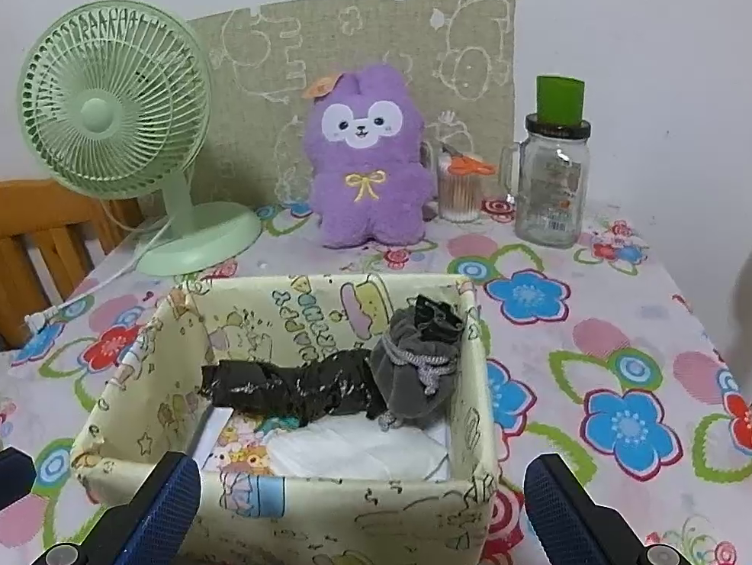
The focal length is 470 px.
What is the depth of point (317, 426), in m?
0.27
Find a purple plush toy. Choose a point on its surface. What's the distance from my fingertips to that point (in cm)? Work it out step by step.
Where the fingertips would meet: at (364, 462), depth ≈ 12.9 cm
Purple plush toy: at (371, 187), depth ≈ 48.5 cm
Ahead = object depth − fingertip depth = 48.5 − 12.9 = 35.6 cm
Right of the fingertips ≈ 1.0 cm
Down from the fingertips ≈ -19.2 cm
Straight-line distance = √(ahead² + right² + down²) = √(35.6² + 1.0² + (-19.2)²) = 40.5 cm
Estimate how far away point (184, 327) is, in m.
0.30
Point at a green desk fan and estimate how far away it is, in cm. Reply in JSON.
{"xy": [117, 83], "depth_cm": 34.2}
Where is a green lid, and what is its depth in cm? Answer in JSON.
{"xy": [561, 97], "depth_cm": 39.9}
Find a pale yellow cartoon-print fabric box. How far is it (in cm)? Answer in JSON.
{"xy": [354, 531], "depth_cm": 18.7}
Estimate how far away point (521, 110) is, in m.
0.53
